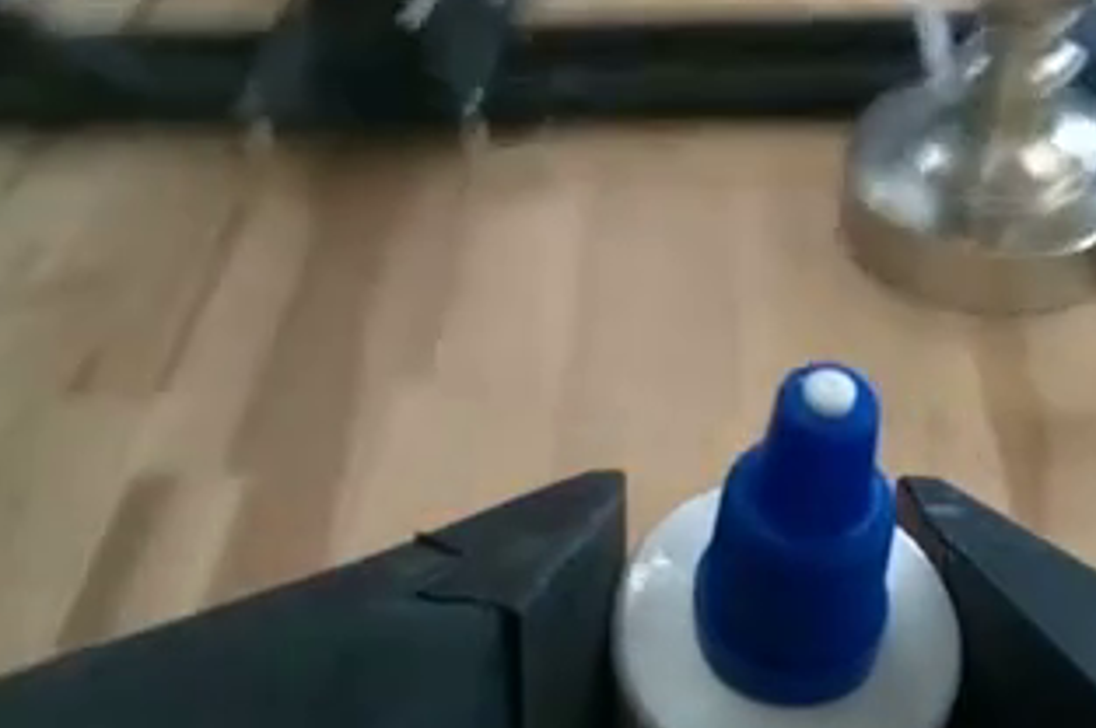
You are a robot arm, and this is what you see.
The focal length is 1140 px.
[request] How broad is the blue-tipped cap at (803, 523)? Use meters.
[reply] 0.012 m
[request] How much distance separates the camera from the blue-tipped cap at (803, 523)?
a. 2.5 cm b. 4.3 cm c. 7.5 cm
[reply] c. 7.5 cm
